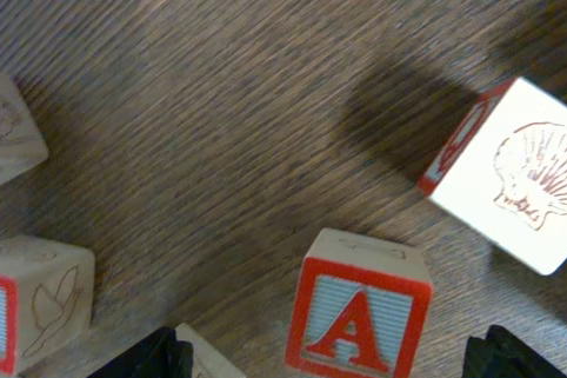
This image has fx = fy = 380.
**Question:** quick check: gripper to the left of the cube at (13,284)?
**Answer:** No.

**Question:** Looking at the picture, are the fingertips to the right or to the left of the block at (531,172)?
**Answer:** left

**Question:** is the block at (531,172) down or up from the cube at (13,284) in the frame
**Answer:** up

